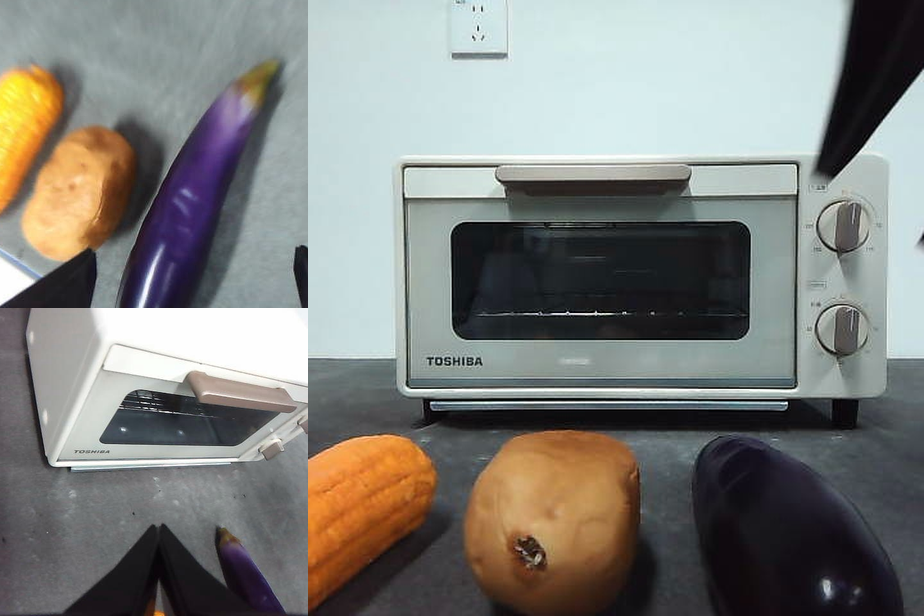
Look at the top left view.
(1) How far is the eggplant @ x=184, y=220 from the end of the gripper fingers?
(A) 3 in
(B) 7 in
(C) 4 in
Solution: C
